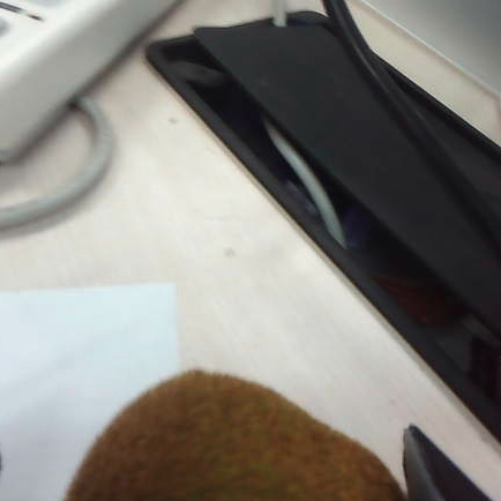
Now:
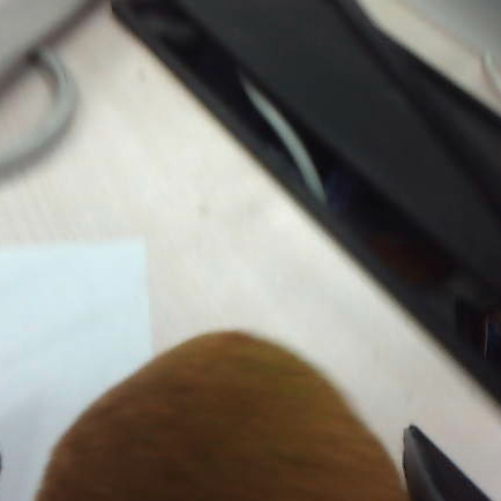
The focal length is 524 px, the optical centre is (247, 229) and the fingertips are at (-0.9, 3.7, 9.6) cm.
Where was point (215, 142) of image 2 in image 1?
[240, 186]
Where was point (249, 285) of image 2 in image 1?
[271, 327]
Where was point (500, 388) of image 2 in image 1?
out of view
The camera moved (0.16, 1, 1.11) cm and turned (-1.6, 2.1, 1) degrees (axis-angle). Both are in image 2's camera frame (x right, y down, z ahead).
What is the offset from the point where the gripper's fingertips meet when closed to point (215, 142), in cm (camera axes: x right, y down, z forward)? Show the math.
Match in image 1: (240, 186)
Lens distortion: small
With the camera's turn undone = (240, 186) rotated by (1.6, -2.1, -1) degrees = (220, 171)
Disparity in y = 171 - 142 = 29 px
Pixels from centre = 171 - 229 = -58 px
Depth = (focal length * move down - pixels from centre * move ahead) / disparity = (524 * 1 - (-58) * 1.11) / 29 = (524 - (-64.38)) / 29 = 588.38 / 29 = 20.3 cm
Right of the camera = (x - centre x) * depth / focal length = (215 - 247) * 20.3 / 524 = -1.2 cm
Down from the camera = (y - centre y) * depth / focal length = (142 - 229) * 20.3 / 524 = -3.4 cm
Offset = (right, down, depth) - fingertips = (-1.2, -3.4, 20.3) - (-0.9, 3.7, 9.6) = (-0.3, -7.1, 10.7) cm
Between the fingers? no
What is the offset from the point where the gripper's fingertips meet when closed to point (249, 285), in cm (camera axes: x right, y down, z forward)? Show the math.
Match in image 1: (271, 327)
Lens distortion: small
With the camera's turn undone = (271, 327) rotated by (1.6, -2.1, -1) degrees = (253, 312)
Disparity in y = 312 - 285 = 27 px
Pixels from centre = 312 - 229 = 83 px
Depth = (focal length * move down - pixels from centre * move ahead) / disparity = (524 * 1 - 83 * 1.11) / 27 = (524 - 92.13) / 27 = 431.87 / 27 = 16.0 cm
Right of the camera = (x - centre x) * depth / focal length = (249 - 247) * 16.0 / 524 = 0.1 cm
Down from the camera = (y - centre y) * depth / focal length = (285 - 229) * 16.0 / 524 = 1.7 cm
Offset = (right, down, depth) - fingertips = (0.1, 1.7, 16.0) - (-0.9, 3.7, 9.6) = (1.0, -2.0, 6.4) cm
Between the fingers? no
